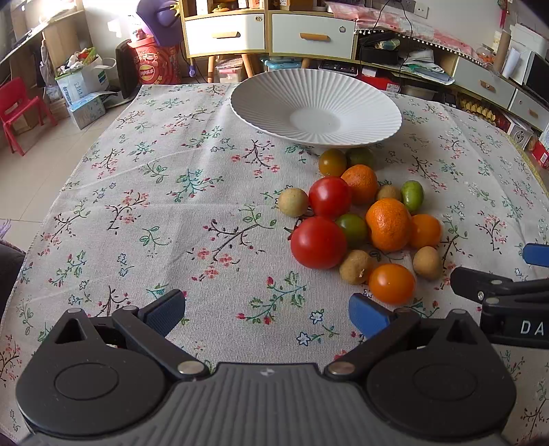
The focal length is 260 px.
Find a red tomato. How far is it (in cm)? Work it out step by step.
Position in the image: (317, 242)
Opposite edges: (298, 225), (338, 262)
Apparent span = √((338 − 298)² + (262 − 225)²) = 54 px
Physical span ≈ 3.9 cm
Distance from the camera = focal length × physical span / apparent span = 260 × 3.9 / 54 = 18.8 cm
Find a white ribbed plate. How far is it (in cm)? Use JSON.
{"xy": [311, 107], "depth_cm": 31.9}
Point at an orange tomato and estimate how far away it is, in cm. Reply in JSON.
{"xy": [391, 284], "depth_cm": 16.0}
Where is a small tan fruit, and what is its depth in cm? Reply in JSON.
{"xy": [428, 263], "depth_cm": 17.0}
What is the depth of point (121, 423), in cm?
3.4
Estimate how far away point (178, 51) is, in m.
1.062
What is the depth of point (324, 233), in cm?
17.3
